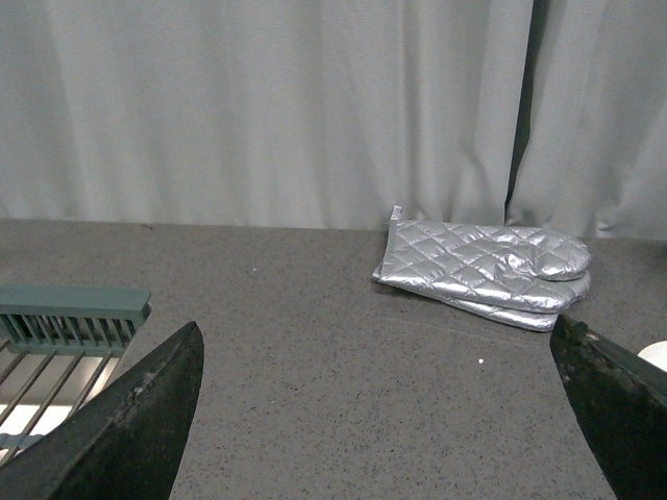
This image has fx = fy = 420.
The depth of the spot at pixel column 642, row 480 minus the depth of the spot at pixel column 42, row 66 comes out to -43.7 cm.
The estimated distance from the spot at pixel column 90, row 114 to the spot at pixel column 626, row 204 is 74.3 cm.
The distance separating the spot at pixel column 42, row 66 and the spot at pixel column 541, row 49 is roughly 60.2 cm.
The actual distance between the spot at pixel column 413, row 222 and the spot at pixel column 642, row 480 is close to 50.2 cm.
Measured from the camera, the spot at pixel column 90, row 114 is 53.9 cm away.
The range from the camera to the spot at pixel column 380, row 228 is 61.4 cm.
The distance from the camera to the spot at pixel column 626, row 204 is 58.3 cm.
